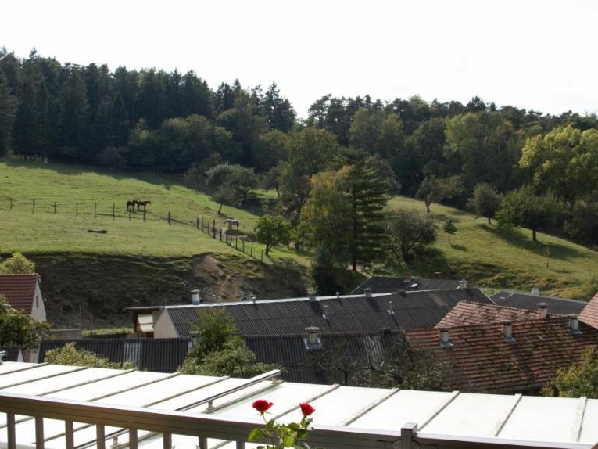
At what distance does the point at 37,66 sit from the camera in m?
38.2

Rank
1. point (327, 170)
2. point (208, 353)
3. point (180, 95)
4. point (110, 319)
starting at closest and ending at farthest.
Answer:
point (208, 353)
point (110, 319)
point (327, 170)
point (180, 95)

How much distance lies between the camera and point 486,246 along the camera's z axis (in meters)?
28.8

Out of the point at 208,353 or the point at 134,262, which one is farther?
the point at 134,262

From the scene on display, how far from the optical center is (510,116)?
102 feet

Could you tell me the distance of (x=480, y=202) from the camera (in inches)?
1165

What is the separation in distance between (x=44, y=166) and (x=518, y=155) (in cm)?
2355

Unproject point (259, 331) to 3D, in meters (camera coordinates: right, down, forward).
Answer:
(-1.25, 3.34, 22.25)

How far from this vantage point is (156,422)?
1558mm

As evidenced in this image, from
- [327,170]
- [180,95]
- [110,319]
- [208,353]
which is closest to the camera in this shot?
[208,353]

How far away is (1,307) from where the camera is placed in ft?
66.2

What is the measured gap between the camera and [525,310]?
2197 cm

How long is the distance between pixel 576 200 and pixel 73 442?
27097 mm

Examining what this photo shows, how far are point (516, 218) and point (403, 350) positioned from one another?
37.0ft

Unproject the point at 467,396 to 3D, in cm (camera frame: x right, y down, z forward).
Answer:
(172, 176, 731)

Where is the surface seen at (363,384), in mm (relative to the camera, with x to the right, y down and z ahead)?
(1622, 4003, 17825)

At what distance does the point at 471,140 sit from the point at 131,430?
2888 cm

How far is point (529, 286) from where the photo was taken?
26414 millimetres

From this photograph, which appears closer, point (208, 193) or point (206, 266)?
point (206, 266)

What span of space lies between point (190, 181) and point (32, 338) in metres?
17.5

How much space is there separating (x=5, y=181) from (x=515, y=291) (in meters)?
23.7

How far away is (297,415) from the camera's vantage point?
302 inches
